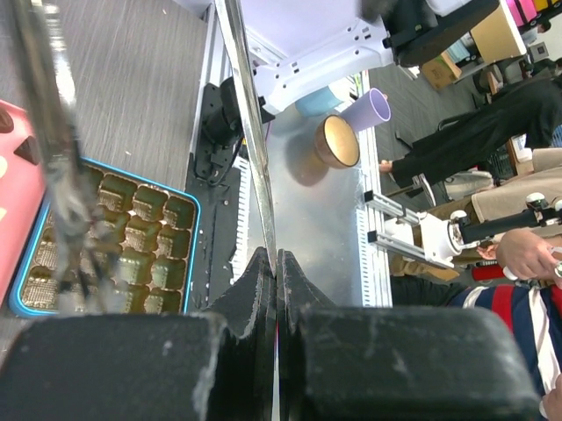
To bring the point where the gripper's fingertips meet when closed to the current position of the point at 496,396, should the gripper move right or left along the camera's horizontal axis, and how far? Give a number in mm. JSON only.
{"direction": "right", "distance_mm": 22}

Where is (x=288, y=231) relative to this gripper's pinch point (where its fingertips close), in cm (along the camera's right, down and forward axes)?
(1.7, 1.9, 53.9)

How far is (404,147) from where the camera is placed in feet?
10.026

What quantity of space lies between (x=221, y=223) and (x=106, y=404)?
1.847ft

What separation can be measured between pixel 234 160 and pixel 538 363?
0.882m

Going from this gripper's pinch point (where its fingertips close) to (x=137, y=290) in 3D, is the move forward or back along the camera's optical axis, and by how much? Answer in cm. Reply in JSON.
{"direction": "forward", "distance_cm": 30.4}

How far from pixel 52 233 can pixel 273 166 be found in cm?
41.7

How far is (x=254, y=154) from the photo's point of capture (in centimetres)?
10.0

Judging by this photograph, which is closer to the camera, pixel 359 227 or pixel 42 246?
pixel 42 246

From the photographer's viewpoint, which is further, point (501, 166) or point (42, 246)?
point (501, 166)

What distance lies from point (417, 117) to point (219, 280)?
3.495 metres

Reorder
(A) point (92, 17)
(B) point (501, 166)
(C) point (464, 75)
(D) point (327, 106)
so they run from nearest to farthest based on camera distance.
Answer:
(A) point (92, 17) → (D) point (327, 106) → (B) point (501, 166) → (C) point (464, 75)

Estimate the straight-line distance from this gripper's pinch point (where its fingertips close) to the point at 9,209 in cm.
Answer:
39.0

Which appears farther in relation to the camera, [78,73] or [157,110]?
[157,110]

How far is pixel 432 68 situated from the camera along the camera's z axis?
13.123 ft

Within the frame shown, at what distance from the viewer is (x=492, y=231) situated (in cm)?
98.3

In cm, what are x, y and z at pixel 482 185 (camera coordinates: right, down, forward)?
(191.1, -25.7, 325.8)

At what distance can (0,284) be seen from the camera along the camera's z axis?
0.364 meters

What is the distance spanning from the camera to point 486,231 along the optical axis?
0.990 meters

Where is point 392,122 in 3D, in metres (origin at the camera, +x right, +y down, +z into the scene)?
(0.983, -0.798, 3.042)

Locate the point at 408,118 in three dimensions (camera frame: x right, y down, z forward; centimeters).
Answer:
(123.2, -91.0, 333.3)

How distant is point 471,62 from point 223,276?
4.851 m

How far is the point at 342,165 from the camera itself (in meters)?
0.778

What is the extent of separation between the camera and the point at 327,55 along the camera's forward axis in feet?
1.569

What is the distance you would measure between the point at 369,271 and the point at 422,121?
3216 mm

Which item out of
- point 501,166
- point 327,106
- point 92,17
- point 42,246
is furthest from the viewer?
point 501,166

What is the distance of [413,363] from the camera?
1.23 inches
